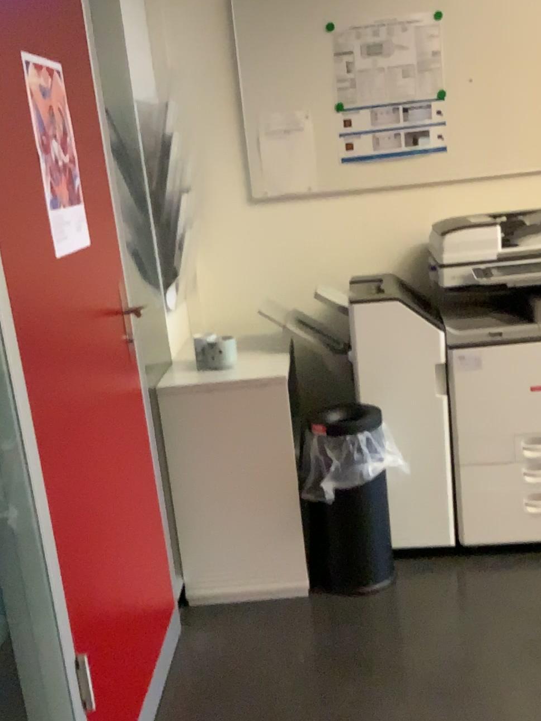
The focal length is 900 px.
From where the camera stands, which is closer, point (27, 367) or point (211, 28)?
point (27, 367)

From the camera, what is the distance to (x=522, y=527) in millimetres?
3095

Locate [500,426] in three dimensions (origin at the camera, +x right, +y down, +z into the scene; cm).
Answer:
(78, 22, 302)

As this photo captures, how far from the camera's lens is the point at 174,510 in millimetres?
2942

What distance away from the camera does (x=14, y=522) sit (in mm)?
1670

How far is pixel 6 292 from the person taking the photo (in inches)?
64.6

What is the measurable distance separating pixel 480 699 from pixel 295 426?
4.12 feet

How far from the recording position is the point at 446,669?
8.06ft

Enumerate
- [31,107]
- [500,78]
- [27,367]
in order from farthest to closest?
1. [500,78]
2. [31,107]
3. [27,367]

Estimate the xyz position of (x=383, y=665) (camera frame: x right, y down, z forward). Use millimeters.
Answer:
(322, 869, 2517)

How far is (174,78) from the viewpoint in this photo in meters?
3.48

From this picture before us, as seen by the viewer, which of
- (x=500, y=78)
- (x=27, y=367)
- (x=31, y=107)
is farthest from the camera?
(x=500, y=78)

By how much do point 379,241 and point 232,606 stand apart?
5.04 feet

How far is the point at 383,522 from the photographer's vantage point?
296 centimetres

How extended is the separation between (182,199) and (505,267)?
1.27 meters

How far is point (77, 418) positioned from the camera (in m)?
2.08

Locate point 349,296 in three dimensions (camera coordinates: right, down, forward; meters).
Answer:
(0.30, -0.24, 3.40)

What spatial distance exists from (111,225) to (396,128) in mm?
1483

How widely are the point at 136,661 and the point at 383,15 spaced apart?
246 centimetres

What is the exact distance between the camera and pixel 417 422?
3040 mm

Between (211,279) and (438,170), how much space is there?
99 cm
